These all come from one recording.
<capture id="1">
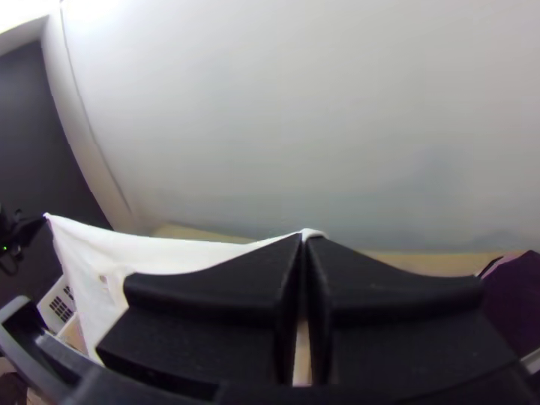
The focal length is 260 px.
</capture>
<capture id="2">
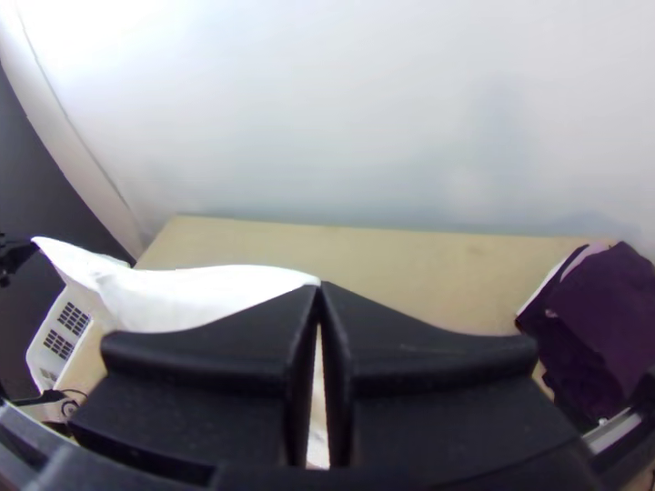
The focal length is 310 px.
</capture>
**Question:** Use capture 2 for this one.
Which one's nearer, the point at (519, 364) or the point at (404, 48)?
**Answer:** the point at (519, 364)

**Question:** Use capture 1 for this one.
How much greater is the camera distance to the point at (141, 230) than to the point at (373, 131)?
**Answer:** approx. 822 millimetres

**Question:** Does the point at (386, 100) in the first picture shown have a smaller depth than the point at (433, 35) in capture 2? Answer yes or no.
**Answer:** no

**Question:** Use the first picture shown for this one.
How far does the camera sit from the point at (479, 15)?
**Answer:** approx. 236 millimetres

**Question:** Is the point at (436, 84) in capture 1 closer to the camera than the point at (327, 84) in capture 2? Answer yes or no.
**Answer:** yes

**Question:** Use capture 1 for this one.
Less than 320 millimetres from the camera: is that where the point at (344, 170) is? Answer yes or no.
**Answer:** no

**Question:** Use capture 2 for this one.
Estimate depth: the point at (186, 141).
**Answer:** approx. 715 millimetres

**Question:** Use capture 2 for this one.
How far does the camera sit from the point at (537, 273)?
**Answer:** approx. 452 millimetres

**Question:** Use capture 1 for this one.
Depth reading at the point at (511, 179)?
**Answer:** approx. 370 millimetres

